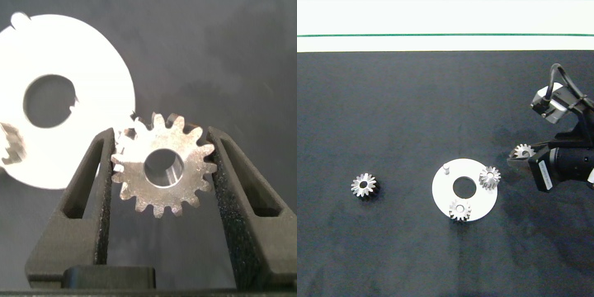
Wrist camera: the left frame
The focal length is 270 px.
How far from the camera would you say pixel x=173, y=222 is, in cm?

I'd estimate 22.1 cm.

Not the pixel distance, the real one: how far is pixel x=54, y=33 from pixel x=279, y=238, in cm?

That's roughly 21.2 cm.

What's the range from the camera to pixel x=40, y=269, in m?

Depth: 0.062 m.

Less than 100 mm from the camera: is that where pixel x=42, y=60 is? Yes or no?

no

